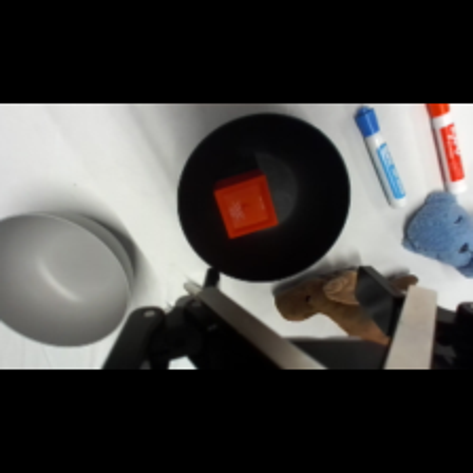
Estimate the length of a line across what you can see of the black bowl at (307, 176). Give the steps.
Real span ≈ 17.2 cm
Opposite edges: (203, 258), (324, 137)
Apparent span = √((324 - 203)² + (258 - 137)²) = 171 px
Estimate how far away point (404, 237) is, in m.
0.33
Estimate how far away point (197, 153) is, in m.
0.24
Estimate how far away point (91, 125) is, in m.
0.29
